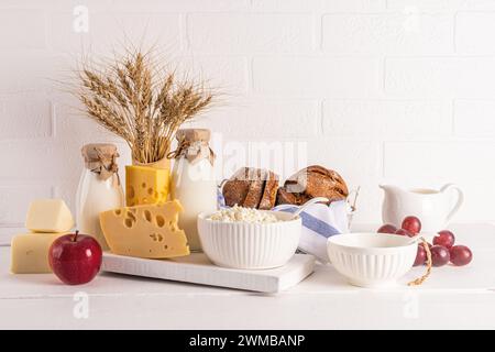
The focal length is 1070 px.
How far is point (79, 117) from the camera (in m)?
1.923
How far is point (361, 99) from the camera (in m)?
1.948
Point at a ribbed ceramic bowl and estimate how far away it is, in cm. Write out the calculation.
Location: (250, 241)
Opposite edges: (201, 242), (298, 241)
Apparent size = √((298 − 201)² + (242 − 241)²) = 97 px
True size ≈ 13.3 cm
Distance = focal length × true size ÷ apparent size = 1070 × 13.3 ÷ 97 = 146.7 cm
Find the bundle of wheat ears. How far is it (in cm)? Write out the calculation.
Location: (141, 102)
Opposite edges: (78, 77), (189, 119)
Apparent size = √((189 − 78)² + (119 − 77)²) = 119 px
True size ≈ 18.8 cm
Distance = focal length × true size ÷ apparent size = 1070 × 18.8 ÷ 119 = 169.0 cm
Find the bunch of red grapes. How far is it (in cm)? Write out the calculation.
Location: (438, 246)
Opposite edges: (384, 224), (470, 261)
Apparent size = √((470 − 384)² + (261 − 224)²) = 94 px
True size ≈ 13.8 cm
Distance = focal length × true size ÷ apparent size = 1070 × 13.8 ÷ 94 = 157.1 cm
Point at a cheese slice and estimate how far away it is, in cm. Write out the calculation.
Location: (145, 231)
Opposite edges: (101, 227), (185, 234)
Apparent size = √((185 − 101)² + (234 − 227)²) = 84 px
True size ≈ 11.9 cm
Distance = focal length × true size ÷ apparent size = 1070 × 11.9 ÷ 84 = 151.6 cm
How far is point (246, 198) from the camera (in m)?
1.734
